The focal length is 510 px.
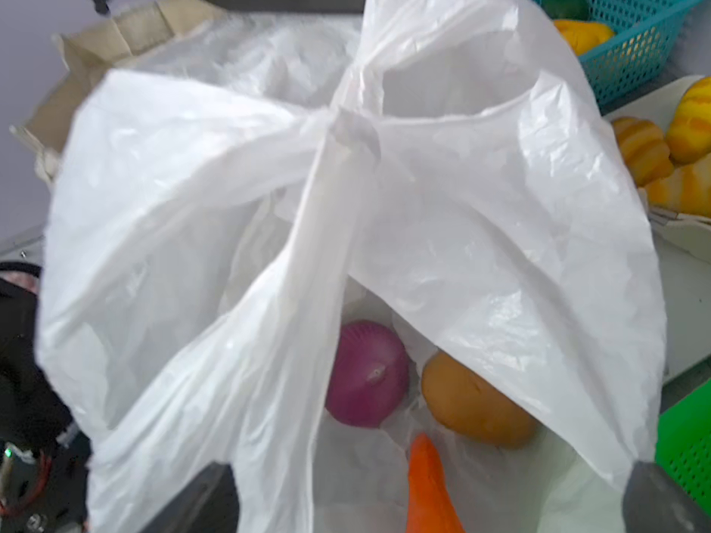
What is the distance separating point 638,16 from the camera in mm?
582

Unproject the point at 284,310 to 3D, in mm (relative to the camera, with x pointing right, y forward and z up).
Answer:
(-18, 148, -11)

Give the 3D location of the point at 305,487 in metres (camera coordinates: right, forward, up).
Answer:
(-0.013, 0.161, -0.060)

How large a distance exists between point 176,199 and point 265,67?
100 mm

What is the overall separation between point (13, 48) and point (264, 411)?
62.5 centimetres

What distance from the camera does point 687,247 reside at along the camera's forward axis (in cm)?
41.7

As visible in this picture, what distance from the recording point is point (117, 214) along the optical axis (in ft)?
0.552

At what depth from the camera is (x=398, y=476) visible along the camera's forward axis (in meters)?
0.407

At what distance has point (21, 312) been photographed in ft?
1.496

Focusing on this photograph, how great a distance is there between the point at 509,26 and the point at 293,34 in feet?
0.353

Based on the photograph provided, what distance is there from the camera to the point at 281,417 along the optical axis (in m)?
0.155

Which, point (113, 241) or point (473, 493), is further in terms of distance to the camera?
point (473, 493)

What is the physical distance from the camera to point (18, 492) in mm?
497

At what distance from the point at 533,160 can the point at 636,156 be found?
0.373 metres

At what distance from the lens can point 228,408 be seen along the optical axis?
0.155 metres

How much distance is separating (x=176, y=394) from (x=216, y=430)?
16 mm

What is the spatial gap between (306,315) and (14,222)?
0.733m

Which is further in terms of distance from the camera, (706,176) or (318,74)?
(706,176)

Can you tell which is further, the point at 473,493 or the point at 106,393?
the point at 473,493

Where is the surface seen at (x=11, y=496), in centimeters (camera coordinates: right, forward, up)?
(-28.1, 49.6, -17.5)

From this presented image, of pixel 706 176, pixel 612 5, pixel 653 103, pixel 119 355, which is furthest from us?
pixel 612 5

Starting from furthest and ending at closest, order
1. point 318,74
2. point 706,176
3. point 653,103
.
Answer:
point 653,103 > point 706,176 > point 318,74

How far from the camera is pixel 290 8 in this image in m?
0.236
